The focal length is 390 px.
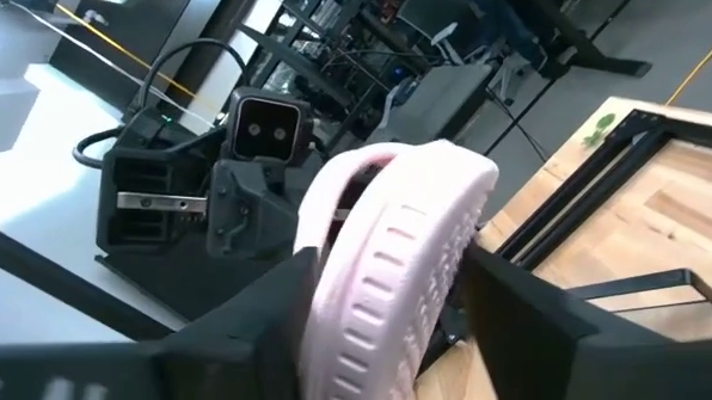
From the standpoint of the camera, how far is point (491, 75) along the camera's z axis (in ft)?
2.971

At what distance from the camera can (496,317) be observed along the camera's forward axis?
8.4 centimetres

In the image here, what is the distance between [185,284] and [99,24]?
2.286m

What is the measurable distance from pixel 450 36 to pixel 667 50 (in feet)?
4.903

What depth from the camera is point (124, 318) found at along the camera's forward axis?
61.6 centimetres

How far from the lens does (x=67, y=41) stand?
3275mm

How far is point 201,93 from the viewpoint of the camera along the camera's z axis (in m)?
3.546

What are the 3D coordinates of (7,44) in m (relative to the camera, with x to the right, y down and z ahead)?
(-2.672, -1.191, 2.940)

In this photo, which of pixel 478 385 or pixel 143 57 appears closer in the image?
pixel 478 385

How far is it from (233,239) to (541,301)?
7.53 inches

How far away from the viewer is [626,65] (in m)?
2.235

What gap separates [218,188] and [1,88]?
4005 mm

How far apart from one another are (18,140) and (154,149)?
432.7cm

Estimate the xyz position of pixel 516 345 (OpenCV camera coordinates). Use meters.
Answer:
(0.032, 0.029, 0.076)

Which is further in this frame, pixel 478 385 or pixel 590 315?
pixel 478 385

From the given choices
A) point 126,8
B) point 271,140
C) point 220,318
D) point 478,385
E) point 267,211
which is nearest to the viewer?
point 220,318

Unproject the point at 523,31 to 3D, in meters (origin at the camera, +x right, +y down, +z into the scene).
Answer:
(1.266, -1.270, 2.883)

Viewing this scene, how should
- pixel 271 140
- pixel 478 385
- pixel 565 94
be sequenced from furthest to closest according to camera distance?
pixel 565 94 → pixel 478 385 → pixel 271 140

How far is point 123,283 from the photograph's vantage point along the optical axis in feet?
10.380

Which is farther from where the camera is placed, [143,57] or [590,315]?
[143,57]

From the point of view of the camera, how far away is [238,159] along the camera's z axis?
0.809 feet

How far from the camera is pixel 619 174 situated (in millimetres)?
555

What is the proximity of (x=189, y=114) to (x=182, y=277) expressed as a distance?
1490 millimetres
